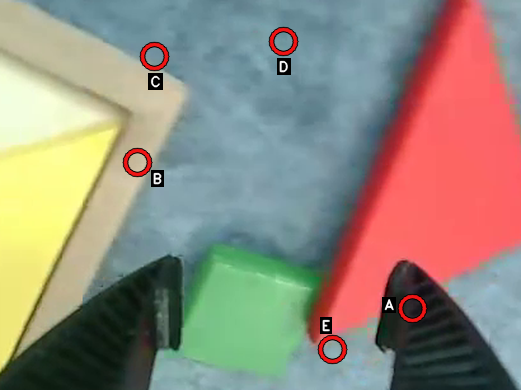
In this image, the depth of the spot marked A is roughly 10.8 centimeters.
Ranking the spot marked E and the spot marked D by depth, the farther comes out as the spot marked E.
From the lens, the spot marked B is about 14.0 centimeters away.
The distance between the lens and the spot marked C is 13.7 centimeters.
